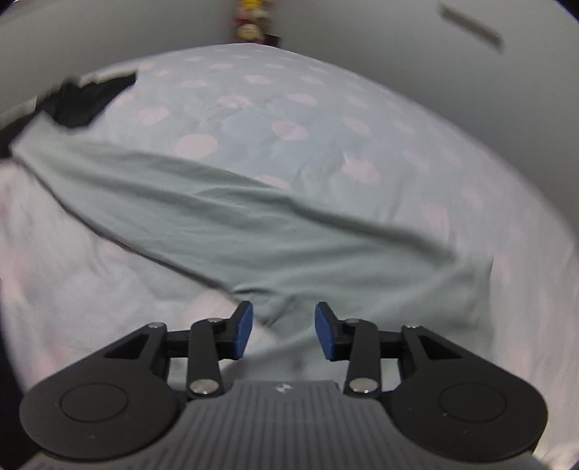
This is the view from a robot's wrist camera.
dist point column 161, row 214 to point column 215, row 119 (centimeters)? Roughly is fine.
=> 25
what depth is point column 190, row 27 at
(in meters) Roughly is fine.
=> 1.40
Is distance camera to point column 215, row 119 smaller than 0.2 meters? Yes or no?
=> no
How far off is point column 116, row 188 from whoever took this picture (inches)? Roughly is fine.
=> 12
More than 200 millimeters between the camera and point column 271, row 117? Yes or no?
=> yes
